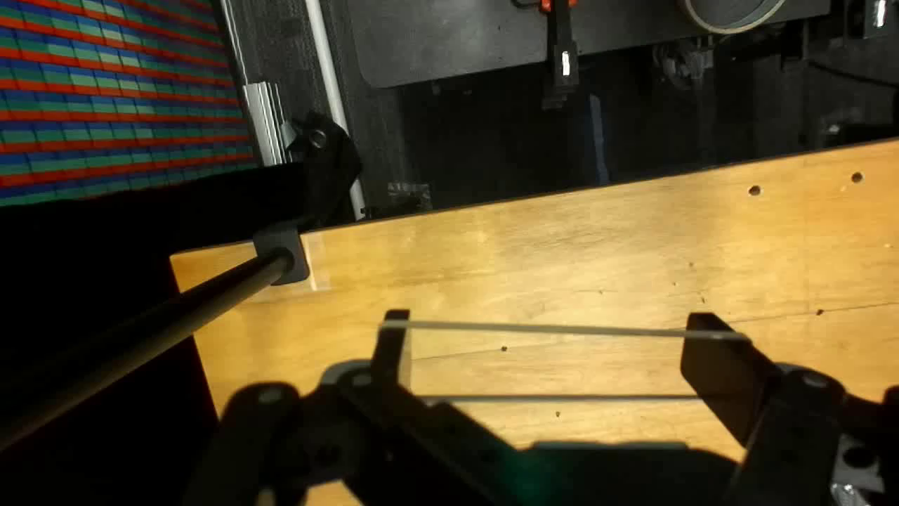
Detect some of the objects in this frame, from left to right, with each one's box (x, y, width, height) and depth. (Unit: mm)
1. black metal pole: [0, 247, 295, 204], 227 mm
2. black cloth: [0, 164, 307, 341], 627 mm
3. white pole: [306, 0, 59, 220], 1345 mm
4. orange and black clamp: [539, 0, 40, 110], 412 mm

